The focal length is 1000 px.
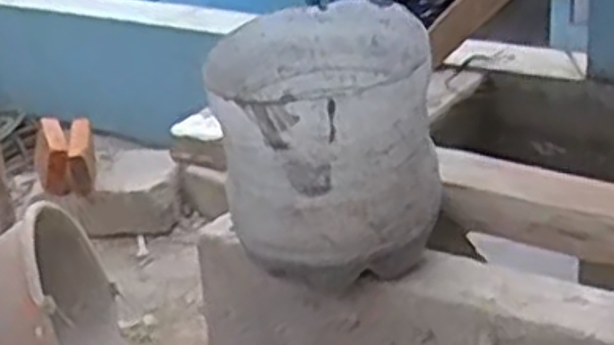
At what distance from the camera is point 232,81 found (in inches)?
46.02

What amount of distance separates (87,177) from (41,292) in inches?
21.49

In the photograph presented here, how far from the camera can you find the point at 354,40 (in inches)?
47.40

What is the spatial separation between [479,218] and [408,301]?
15.8cm

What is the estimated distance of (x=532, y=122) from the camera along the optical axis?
1754 mm

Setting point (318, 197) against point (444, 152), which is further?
point (444, 152)

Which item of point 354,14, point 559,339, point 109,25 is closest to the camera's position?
point 559,339

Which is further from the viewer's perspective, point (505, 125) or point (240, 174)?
point (505, 125)

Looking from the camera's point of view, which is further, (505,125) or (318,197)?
(505,125)

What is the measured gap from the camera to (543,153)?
5.826 feet

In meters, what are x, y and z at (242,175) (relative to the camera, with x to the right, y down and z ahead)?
(-0.069, 0.003, 1.073)

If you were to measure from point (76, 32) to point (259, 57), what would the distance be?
46.43 inches

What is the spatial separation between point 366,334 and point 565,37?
0.842 meters

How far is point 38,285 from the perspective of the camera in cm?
133.5

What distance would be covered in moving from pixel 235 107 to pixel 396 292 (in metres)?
0.281

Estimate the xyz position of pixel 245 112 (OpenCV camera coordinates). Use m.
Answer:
(-0.062, -0.061, 1.012)

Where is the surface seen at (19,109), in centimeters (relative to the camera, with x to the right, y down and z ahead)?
(-69.2, -15.3, 242.3)

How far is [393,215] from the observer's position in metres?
1.070

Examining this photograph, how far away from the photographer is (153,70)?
2.189m

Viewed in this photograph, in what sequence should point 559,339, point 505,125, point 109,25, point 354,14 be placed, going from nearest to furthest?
point 559,339 → point 354,14 → point 505,125 → point 109,25

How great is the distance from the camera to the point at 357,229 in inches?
42.05

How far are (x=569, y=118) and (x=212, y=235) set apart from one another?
75.0 cm

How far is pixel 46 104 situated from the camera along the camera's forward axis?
7.904 feet
